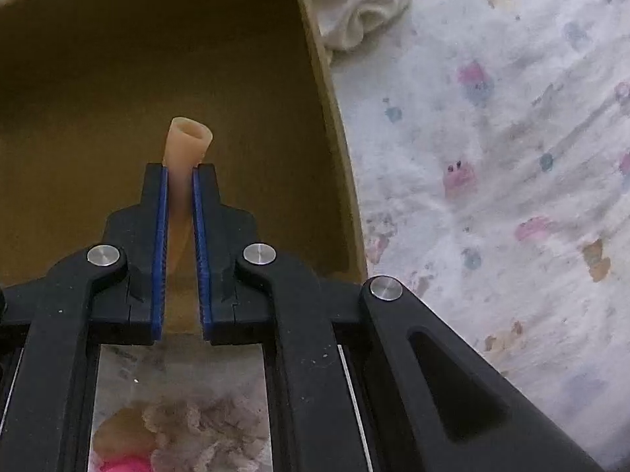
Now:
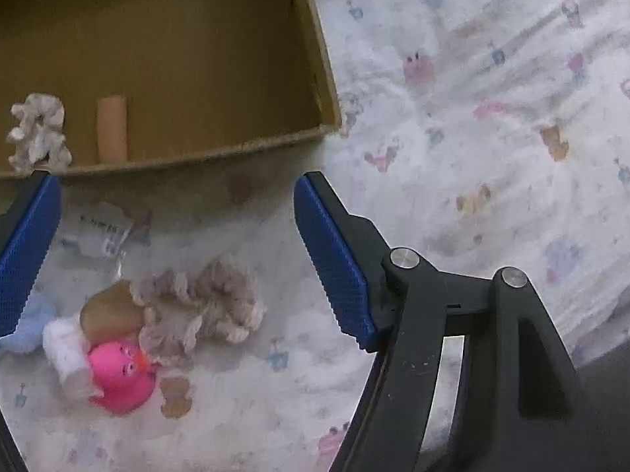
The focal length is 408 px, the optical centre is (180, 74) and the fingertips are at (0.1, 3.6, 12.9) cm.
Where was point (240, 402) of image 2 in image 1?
out of view
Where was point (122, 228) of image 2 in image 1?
[135, 355]
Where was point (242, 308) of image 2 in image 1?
[254, 444]
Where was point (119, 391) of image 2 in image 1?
out of view
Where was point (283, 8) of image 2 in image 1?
[313, 117]
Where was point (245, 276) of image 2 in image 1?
[258, 417]
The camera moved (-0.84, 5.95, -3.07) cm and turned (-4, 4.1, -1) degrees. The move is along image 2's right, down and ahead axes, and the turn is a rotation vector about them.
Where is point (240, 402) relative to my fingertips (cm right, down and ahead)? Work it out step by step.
Match in image 1: out of view, so can't triangulate
Depth: about 16.0 cm
Right of the camera: about 3.1 cm
Down from the camera: about 17.2 cm
From the fingertips = (right, down, depth) - fingertips = (3.1, 17.2, 16.0) - (0.1, 3.6, 12.9) = (3.0, 13.6, 3.1) cm
Between the fingers? no
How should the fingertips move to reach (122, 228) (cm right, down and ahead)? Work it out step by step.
Match in image 1: (135, 355)
Lens distortion: too large to triangulate
Depth: about 24.6 cm
Right of the camera: about -3.7 cm
Down from the camera: about 9.8 cm
From the fingertips = (right, down, depth) - fingertips = (-3.7, 9.8, 24.6) - (0.1, 3.6, 12.9) = (-3.8, 6.2, 11.7) cm
Between the fingers? no
